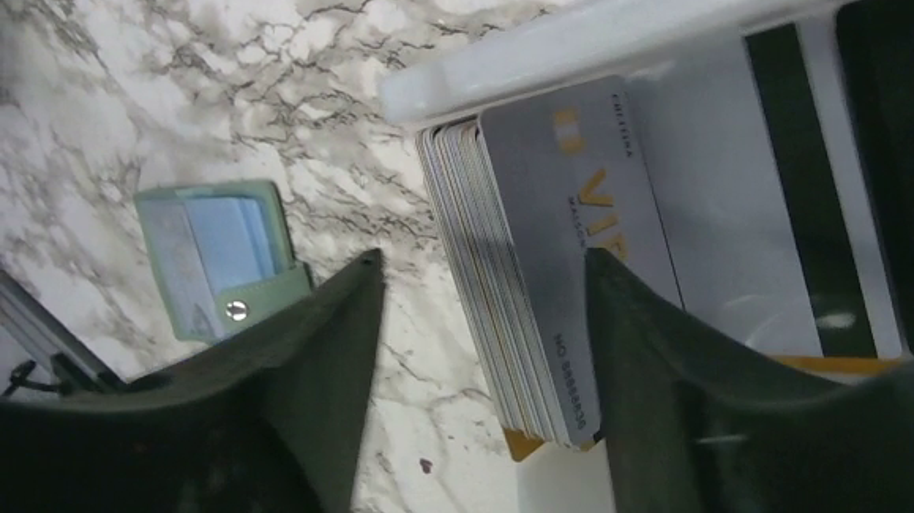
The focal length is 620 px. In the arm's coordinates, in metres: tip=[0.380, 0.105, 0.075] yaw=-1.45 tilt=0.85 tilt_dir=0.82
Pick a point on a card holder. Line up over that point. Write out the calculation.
Card holder: at (226, 270)
Where the gripper would land: (485, 260)
Offset right in the image ≈ -0.229 m
Offset up in the image ≈ -0.076 m
Image right, in the arm's axes = (cos(yaw), sin(yaw)) = (cos(-1.45), sin(-1.45)) = (0.121, -0.993)
Image up, in the arm's axes = (-sin(yaw), cos(yaw)) = (0.993, 0.121)
Move = offset right × image right + offset up × image up = -0.229 × (0.121, -0.993) + (-0.076) × (0.993, 0.121) = (-0.103, 0.218) m
Target = tip + move = (0.380, 0.105) + (-0.103, 0.218) = (0.277, 0.323) m
Length of the move = √((-0.103)² + 0.218²) = 0.241 m
Lined up to begin with (within 0.02 m)? 0.241 ≥ 0.02, so no
